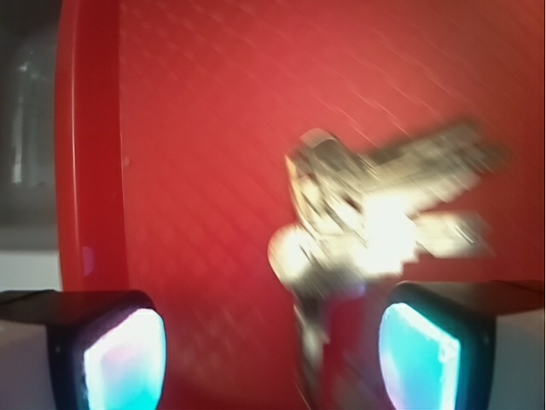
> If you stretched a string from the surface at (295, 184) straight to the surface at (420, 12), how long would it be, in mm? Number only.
77
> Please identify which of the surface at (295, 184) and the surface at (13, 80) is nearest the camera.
surface at (295, 184)
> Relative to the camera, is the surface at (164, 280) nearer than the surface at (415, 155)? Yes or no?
No
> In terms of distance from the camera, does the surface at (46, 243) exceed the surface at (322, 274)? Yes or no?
Yes
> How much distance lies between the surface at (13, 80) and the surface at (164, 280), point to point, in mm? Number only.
156
